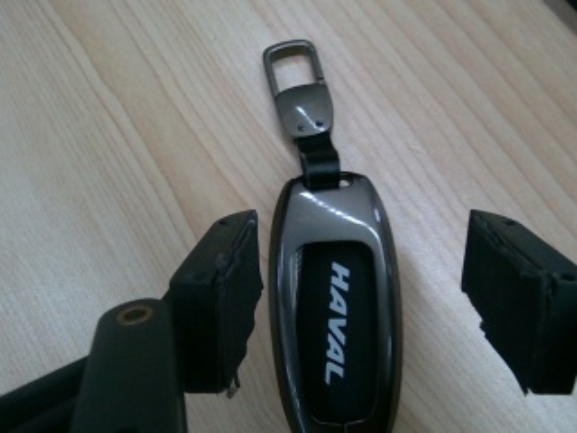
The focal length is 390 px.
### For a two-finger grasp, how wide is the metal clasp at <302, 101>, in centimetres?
1.9 cm

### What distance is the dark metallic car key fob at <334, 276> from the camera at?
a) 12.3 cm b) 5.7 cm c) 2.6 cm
a) 12.3 cm

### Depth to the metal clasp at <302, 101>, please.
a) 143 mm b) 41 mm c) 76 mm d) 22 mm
a) 143 mm

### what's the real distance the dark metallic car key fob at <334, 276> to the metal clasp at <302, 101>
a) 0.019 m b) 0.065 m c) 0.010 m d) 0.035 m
b) 0.065 m

